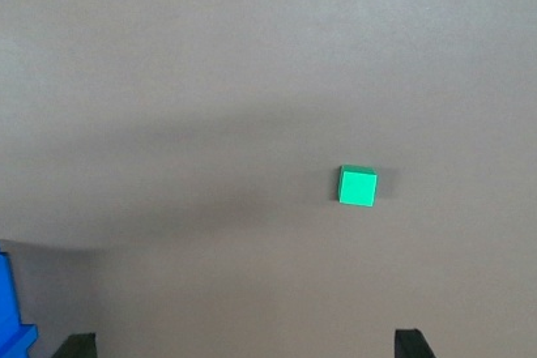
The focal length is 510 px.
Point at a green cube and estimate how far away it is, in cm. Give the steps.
Position in the image: (357, 187)
Edges: (355, 203), (359, 167)
Size in the image = √((359 - 355)² + (203 - 167)²) = 36 px
Actual size ≈ 4.0 cm
Distance = focal length × actual size / size in the image = 510 × 4.0 / 36 = 56.7 cm
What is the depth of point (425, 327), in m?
0.598
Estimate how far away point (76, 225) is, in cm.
60.3
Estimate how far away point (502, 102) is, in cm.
53.5
